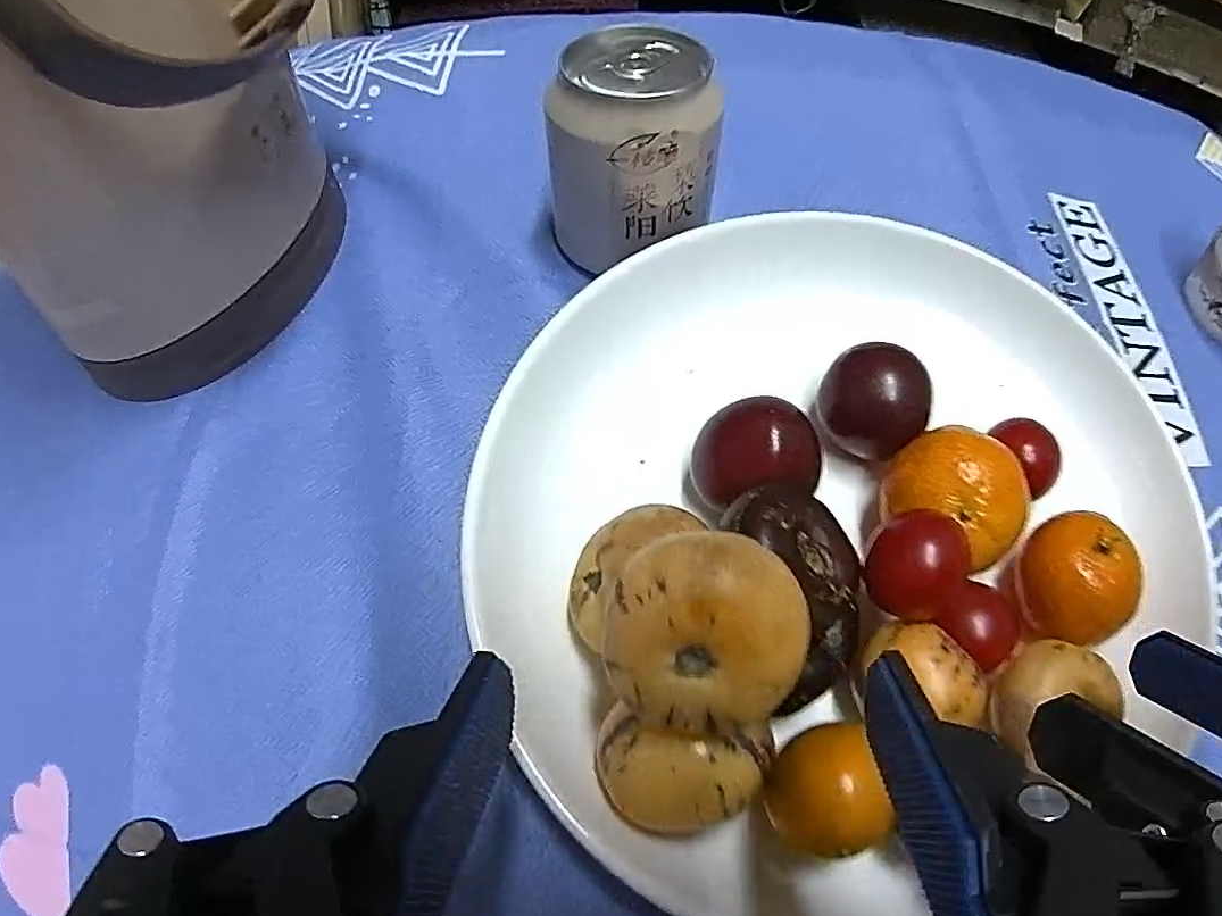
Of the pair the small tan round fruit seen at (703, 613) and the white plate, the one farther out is the white plate.
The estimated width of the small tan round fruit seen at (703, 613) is 4.3 cm.
